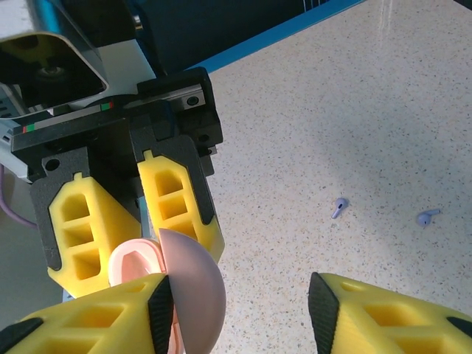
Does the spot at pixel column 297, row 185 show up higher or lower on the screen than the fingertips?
higher
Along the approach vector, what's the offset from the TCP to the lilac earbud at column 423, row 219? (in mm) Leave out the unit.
247
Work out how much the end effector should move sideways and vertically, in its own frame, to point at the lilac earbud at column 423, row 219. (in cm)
24.3 to the right / 14.1 down
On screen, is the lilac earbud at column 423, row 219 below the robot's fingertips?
no
